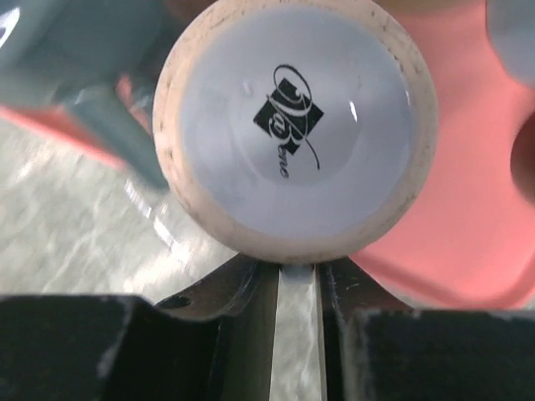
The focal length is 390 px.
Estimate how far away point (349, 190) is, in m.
0.097
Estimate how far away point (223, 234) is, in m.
0.096
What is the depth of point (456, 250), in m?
0.219
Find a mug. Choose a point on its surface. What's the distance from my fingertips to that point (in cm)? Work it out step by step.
Where the fingertips would meet: at (299, 232), depth: about 14.9 cm
Mug: at (295, 107), depth: about 9.3 cm
Forward = object depth - fingertip depth = 9.3 - 14.9 = -5.6 cm
Right of the fingertips: about 0.1 cm
Down from the fingertips: about -3.7 cm
Distance = sqrt(forward^2 + right^2 + down^2) = sqrt((-5.6)^2 + 0.1^2 + (-3.7)^2) = 6.7 cm
